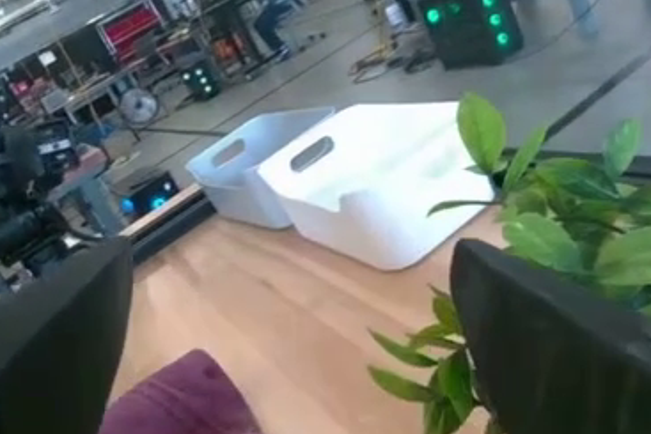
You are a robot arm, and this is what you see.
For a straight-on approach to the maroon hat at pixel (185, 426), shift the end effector forty-eight millimetres to the left and two hundred twenty-one millimetres down.
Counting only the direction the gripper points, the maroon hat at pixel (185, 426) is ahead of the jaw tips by one hundred ninety-one millimetres.
